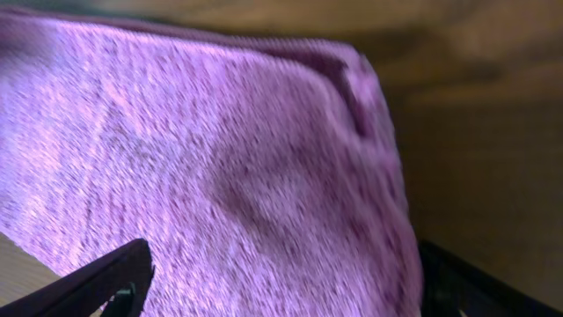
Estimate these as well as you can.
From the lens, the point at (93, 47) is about 14.7 centimeters away.
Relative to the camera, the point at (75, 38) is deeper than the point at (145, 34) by 2.1 centimeters.
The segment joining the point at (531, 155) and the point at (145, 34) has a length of 15.5 centimeters.
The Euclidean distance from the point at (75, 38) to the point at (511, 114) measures 19.9 centimeters.
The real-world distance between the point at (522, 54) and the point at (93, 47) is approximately 18.1 centimeters.
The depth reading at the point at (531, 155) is 8.1 centimeters.
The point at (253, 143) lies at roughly 11.1 centimeters from the camera.
